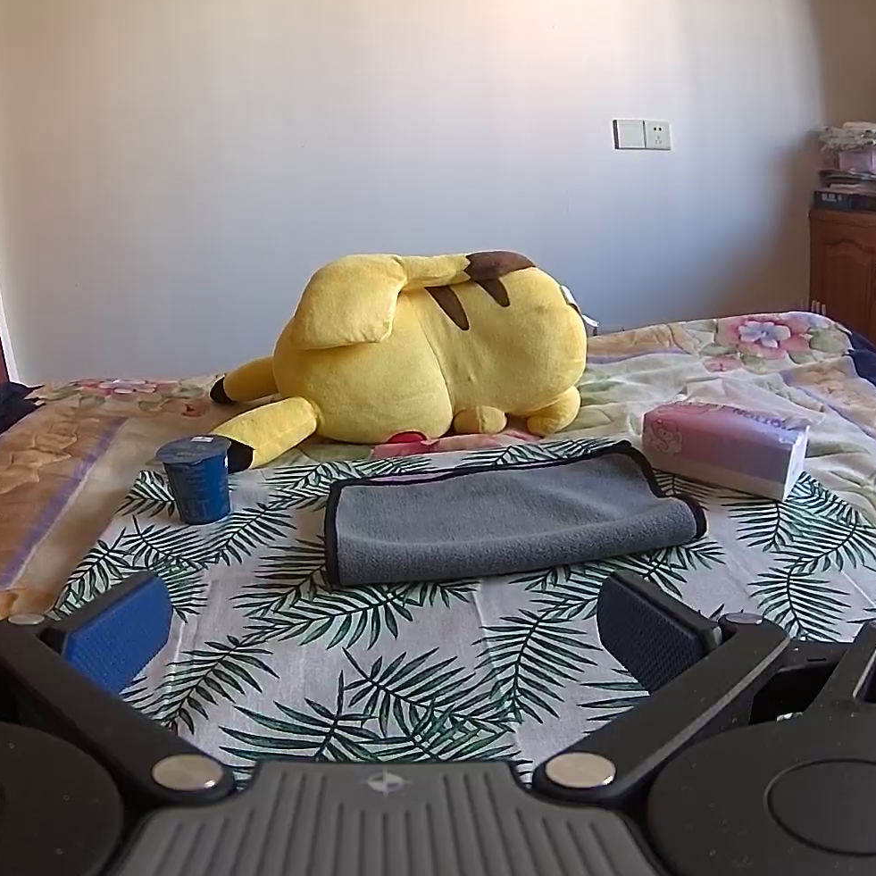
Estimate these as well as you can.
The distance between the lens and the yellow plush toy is 75.9 centimeters.
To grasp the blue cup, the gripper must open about 5.3 centimeters.
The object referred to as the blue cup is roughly 8.0 centimeters long.
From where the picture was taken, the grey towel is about 53.8 centimeters away.
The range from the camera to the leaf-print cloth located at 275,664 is 38.1 centimeters.
